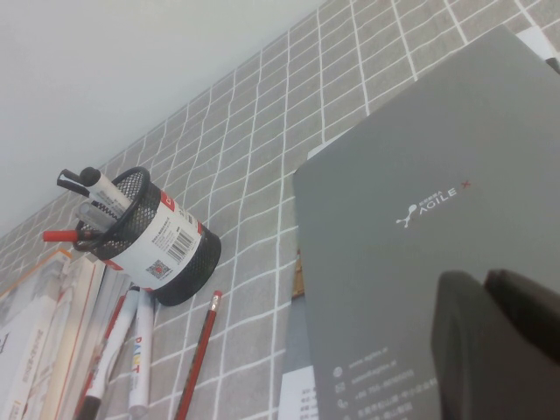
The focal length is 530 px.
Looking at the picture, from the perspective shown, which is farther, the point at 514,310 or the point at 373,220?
the point at 373,220

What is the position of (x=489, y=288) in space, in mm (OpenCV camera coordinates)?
(44, 15, 109)

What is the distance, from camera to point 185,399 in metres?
0.38

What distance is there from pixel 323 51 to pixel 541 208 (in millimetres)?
380

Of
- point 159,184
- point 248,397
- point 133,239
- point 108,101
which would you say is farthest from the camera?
point 108,101

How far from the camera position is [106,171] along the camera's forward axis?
0.80m

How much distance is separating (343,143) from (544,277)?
22.8 centimetres

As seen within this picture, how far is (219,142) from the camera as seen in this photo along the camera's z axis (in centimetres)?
62.9

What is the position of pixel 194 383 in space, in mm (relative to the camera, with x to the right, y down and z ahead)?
(-57, 122, 386)

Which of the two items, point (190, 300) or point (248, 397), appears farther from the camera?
point (190, 300)

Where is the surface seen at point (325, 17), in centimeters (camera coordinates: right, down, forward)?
(6.5, -24.6, 65.8)

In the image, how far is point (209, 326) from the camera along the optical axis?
1.360ft

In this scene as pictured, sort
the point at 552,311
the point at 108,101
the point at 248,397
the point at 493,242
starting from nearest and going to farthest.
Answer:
the point at 552,311 → the point at 493,242 → the point at 248,397 → the point at 108,101

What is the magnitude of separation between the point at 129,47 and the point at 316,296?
0.50 meters

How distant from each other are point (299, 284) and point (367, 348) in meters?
0.09

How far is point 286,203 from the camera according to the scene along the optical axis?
1.509ft

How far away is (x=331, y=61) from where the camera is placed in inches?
22.67

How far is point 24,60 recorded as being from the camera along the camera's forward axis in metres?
0.71

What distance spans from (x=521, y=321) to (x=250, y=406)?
10.53 inches

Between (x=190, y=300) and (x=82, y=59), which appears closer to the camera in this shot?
(x=190, y=300)

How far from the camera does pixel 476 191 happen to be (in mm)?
320

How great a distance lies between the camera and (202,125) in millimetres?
691

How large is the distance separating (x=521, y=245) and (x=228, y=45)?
1.766ft
